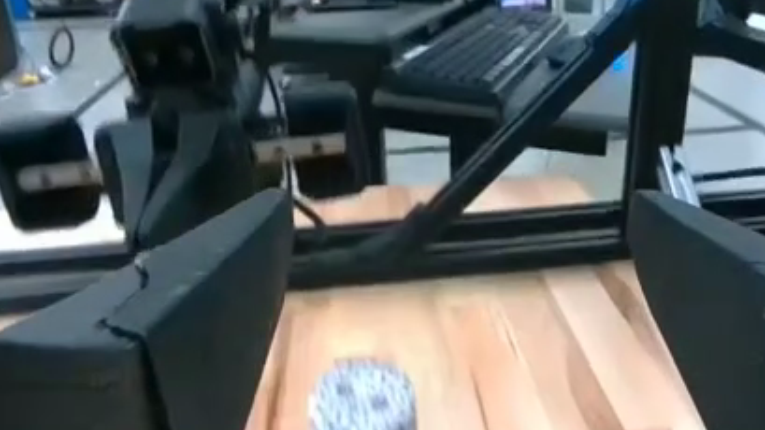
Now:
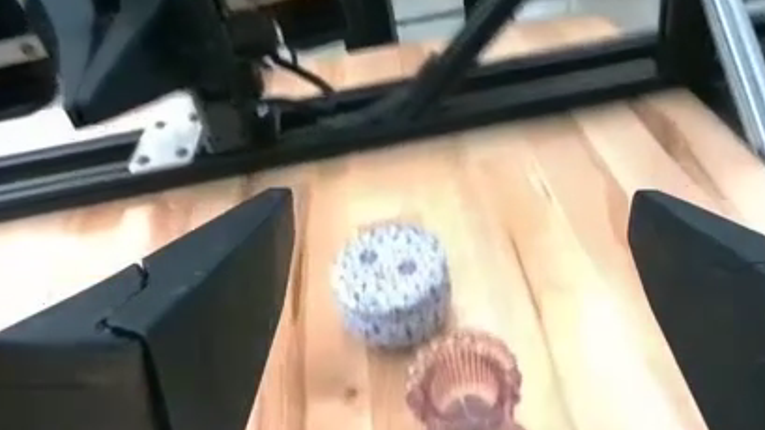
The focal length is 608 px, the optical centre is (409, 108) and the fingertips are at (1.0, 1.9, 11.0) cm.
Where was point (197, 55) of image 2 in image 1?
[230, 194]
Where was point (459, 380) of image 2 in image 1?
out of view
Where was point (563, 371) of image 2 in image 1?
out of view
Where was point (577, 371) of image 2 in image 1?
out of view
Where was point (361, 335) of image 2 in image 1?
out of view
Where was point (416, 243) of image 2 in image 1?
[389, 382]
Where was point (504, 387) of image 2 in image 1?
out of view
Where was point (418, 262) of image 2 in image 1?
[389, 400]
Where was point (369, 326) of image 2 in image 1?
out of view
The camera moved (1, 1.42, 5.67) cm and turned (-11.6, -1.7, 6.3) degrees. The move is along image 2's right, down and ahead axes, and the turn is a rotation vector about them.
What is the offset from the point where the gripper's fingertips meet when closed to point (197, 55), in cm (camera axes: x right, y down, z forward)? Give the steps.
In image 1: (230, 194)
Lens distortion: small
With the camera's turn undone = (230, 194) rotated by (11.6, 1.7, -6.3) degrees = (255, 88)
Parallax in x = 255 - 197 = 58 px
Pixels from centre = 255 - 409 = -154 px
Depth = (focal length · move right - pixels from centre · move ahead) / parallax = (608 · 1 - (-154) · 5.67) / 58 = (608 - (-873.18)) / 58 = 1481.18 / 58 = 25.5 cm
Right of the camera = (x - centre x) · depth / focal length = (197 - 409) · 25.5 / 608 = -8.9 cm
Down from the camera = (y - centre y) · depth / focal length = (55 - 108) · 25.5 / 608 = -2.2 cm
Offset = (right, down, depth) - fingertips = (-8.9, -2.2, 25.5) - (1.0, 1.9, 11.0) = (-9.9, -4.1, 14.5) cm
Is that point where the fingertips would close? no
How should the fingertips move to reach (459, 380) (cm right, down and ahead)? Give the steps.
In image 1: out of view, so can't triangulate
Depth by eye ≈ 20.5 cm
Right of the camera = (x - centre x) · depth / focal length = (459 - 409) · 20.5 / 608 = 1.7 cm
Down from the camera = (y - centre y) · depth / focal length = (380 - 108) · 20.5 / 608 = 9.2 cm
Offset = (right, down, depth) - fingertips = (1.7, 9.2, 20.5) - (1.0, 1.9, 11.0) = (0.7, 7.3, 9.5) cm
Is that point where the fingertips would close? no
